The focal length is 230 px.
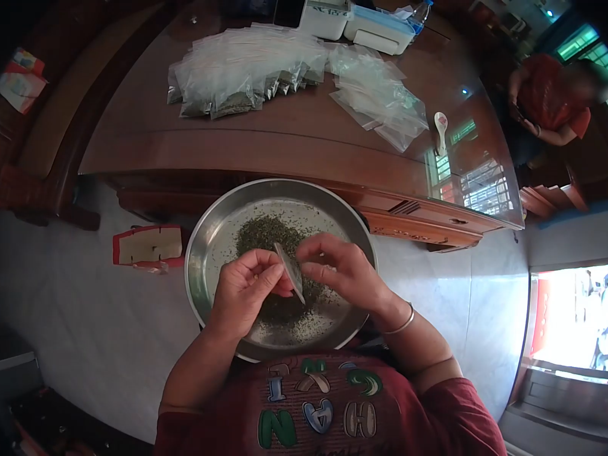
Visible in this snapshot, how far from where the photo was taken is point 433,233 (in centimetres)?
70.5

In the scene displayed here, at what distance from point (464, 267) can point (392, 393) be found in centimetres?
115.1

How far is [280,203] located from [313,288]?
0.595 ft

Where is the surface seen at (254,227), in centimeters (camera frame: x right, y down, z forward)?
(-9.4, -0.2, 43.7)

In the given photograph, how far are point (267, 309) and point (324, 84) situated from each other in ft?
1.643

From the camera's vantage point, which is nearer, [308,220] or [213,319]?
[213,319]

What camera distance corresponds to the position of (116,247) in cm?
57.3

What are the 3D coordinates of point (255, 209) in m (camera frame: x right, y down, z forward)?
(-0.096, -0.037, 0.454)

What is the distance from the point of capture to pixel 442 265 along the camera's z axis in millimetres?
999

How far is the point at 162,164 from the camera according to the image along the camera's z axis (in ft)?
1.419

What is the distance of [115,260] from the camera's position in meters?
0.552

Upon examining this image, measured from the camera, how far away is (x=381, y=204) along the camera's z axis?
66.9 centimetres

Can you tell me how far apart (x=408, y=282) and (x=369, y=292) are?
824 millimetres

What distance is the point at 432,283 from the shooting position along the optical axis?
0.978m

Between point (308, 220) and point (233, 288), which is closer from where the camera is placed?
point (233, 288)

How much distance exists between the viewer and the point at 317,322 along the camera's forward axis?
38.4cm

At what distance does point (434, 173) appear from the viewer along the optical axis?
3.186 meters

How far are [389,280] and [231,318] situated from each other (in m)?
0.874

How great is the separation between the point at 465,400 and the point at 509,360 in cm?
172.5

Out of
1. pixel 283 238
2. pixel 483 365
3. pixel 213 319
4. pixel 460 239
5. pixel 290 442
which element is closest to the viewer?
pixel 290 442

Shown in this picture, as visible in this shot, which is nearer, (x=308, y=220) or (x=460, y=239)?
(x=308, y=220)

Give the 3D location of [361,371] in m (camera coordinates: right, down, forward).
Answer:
(0.068, 0.169, 0.232)

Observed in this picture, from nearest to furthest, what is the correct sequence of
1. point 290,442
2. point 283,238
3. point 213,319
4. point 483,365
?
point 290,442 < point 213,319 < point 283,238 < point 483,365
